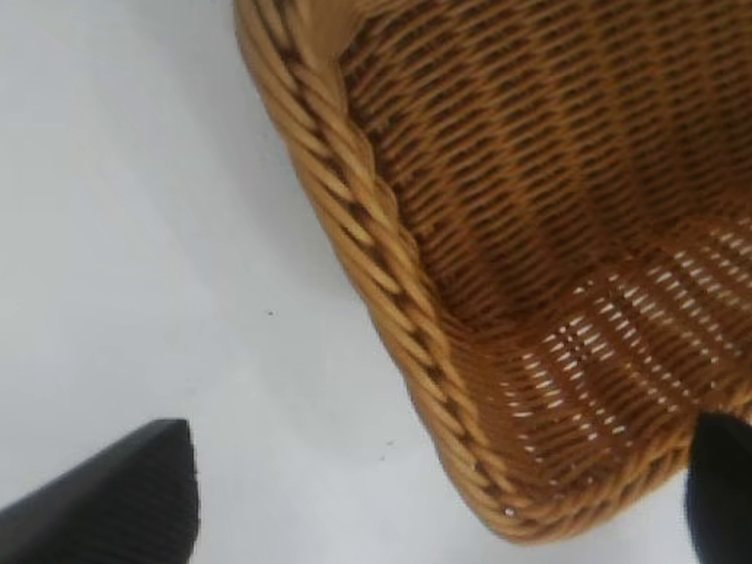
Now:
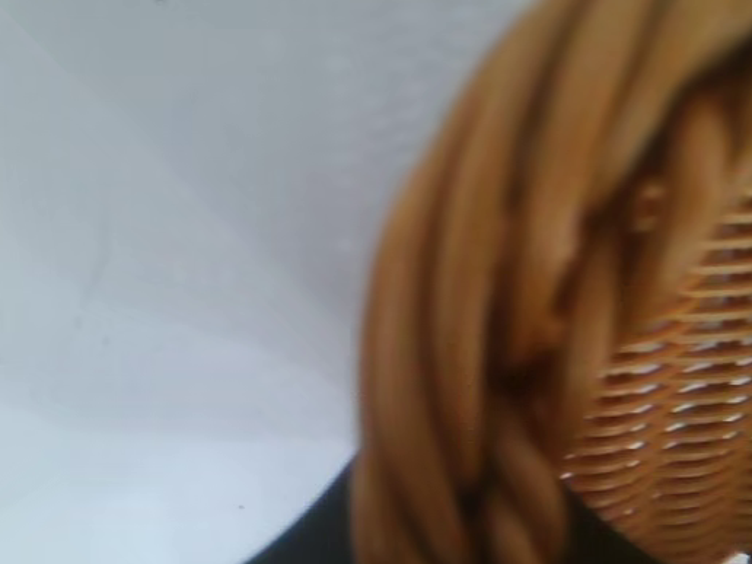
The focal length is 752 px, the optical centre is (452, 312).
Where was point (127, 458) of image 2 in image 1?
[186, 89]
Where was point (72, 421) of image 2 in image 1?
[158, 34]
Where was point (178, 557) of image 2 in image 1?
[188, 207]
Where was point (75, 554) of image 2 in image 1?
[107, 163]
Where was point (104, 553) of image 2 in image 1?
[131, 173]
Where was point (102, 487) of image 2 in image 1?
[156, 107]
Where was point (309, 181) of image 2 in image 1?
out of view
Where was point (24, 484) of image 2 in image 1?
[97, 74]
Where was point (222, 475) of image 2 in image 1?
[251, 141]
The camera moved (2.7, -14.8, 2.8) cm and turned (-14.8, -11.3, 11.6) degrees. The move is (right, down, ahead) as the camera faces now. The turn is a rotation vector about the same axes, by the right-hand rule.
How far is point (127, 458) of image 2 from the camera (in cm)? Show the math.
In image 1: (186, 89)
Lens distortion: small
Without the rotation = (186, 89) rotated by (14.8, 11.3, -11.6) degrees = (264, -75)
Shift in y = -75 − 458 = -533 px
Pixels from centre = -75 − 312 = -387 px
Depth = (focal length × move down − pixels from centre × move ahead) / shift = (752 × (-14.8) − (-387) × 2.8) / (-533) = (-11129.6 − (-1083.6)) / (-533) = -10046 / (-533) = 18.8 cm
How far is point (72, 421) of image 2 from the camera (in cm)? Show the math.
In image 1: (158, 34)
Lens distortion: small
Without the rotation = (158, 34) rotated by (14.8, 11.3, -11.6) degrees = (221, -128)
Shift in y = -128 − 421 = -549 px
Pixels from centre = -128 − 312 = -440 px
Depth = (focal length × move down − pixels from centre × move ahead) / shift = (752 × (-14.8) − (-440) × 2.8) / (-549) = (-11129.6 − (-1232)) / (-549) = -9897.6 / (-549) = 18.0 cm
